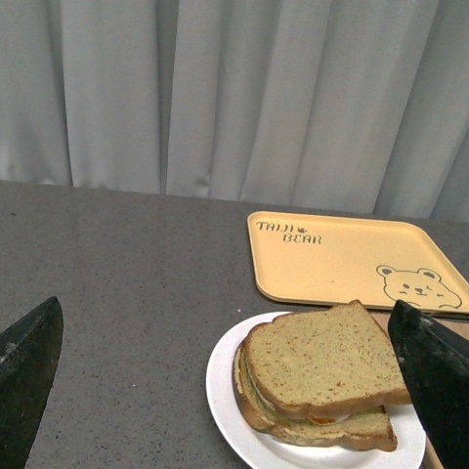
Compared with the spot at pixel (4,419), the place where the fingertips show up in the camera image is higher.
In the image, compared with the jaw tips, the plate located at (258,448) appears lower.
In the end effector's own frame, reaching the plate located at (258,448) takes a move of 2in right, 10in down and 5in forward.
